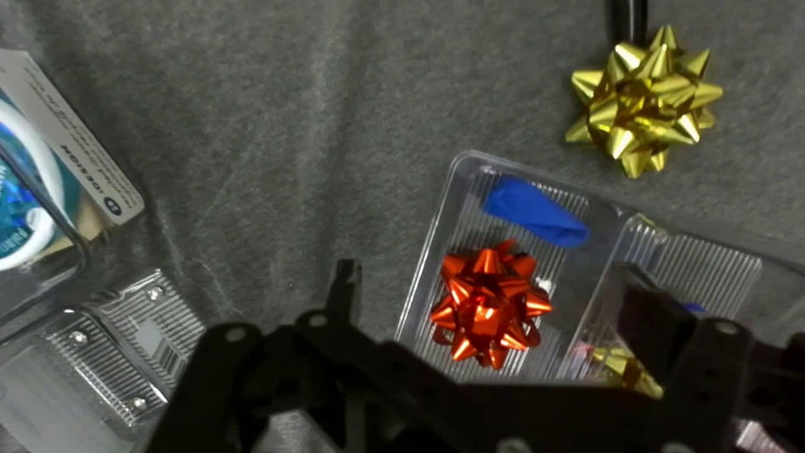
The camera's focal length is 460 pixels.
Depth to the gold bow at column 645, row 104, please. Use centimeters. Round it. 22 centimeters
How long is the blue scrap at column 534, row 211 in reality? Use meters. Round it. 0.06 meters
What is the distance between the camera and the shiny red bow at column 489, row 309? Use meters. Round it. 0.23 meters
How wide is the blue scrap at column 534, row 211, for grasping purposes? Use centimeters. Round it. 2 centimeters
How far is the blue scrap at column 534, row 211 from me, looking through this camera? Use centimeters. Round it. 24 centimeters
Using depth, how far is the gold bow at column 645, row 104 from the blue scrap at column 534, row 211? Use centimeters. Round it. 7 centimeters
